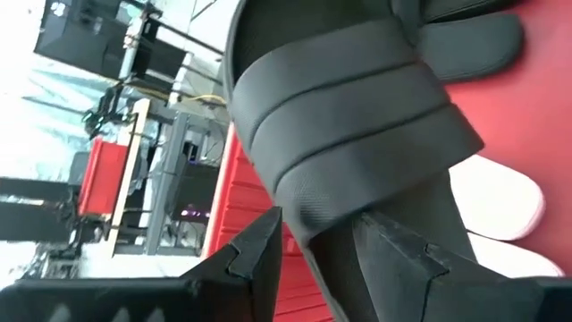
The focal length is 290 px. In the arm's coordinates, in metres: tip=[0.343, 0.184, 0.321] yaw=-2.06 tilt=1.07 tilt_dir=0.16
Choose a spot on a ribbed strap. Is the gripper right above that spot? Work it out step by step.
Ribbed strap: pixel (326, 223)
Spot straight below the gripper: (315, 214)
Gap right in the image ≈ 0.003 m
Gap up in the image ≈ -0.004 m
Image right, in the arm's axes = (cos(yaw), sin(yaw)) = (cos(-2.06), sin(-2.06)) = (-0.470, -0.883)
Image up, in the arm's axes = (-sin(yaw), cos(yaw)) = (0.883, -0.470)
Move = gap right × image right + gap up × image up = 0.003 × (-0.470, -0.883) + (-0.004) × (0.883, -0.470) = (-0.005, -0.001) m
Goal = tip + move = (0.343, 0.184) + (-0.005, -0.001) = (0.338, 0.183) m
Distance to move = √((-0.005)² + (-0.001)²) = 0.005 m
Lined up (within 0.02 m)? 0.005 < 0.02, so yes
